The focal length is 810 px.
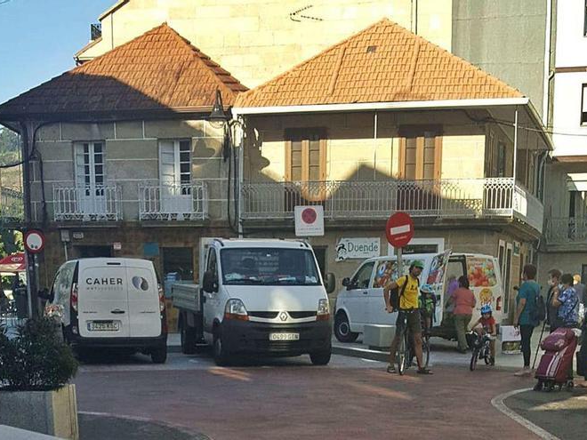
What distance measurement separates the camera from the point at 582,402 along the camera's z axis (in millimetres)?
10141

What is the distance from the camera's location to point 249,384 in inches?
460

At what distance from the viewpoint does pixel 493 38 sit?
31.4 metres

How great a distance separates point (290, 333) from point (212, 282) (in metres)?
1.84

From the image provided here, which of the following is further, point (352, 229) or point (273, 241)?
point (352, 229)

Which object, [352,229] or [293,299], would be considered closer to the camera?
[293,299]

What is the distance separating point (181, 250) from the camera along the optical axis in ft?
79.2

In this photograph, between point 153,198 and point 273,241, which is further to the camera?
point 153,198

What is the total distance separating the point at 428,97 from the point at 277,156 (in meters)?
4.93

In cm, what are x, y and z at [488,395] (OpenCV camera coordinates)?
(264, 237, 1100)

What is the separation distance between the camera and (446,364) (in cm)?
1484

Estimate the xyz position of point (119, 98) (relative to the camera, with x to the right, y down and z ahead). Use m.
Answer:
(-5.26, -3.68, 24.19)

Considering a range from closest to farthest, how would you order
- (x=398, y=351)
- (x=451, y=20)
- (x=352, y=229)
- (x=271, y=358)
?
1. (x=398, y=351)
2. (x=271, y=358)
3. (x=352, y=229)
4. (x=451, y=20)

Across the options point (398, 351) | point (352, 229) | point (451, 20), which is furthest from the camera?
point (451, 20)

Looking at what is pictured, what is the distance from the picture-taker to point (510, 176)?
27447 mm

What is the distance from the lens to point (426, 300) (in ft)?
52.8

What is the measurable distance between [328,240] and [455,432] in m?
15.5

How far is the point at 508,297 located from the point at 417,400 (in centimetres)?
1692

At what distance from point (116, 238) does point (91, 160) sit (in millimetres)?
2598

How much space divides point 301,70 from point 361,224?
16.7 feet

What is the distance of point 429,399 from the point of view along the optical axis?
412 inches

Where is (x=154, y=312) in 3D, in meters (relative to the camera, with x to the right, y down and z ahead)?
(-2.50, 1.66, 14.40)

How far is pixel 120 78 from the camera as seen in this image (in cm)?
2506
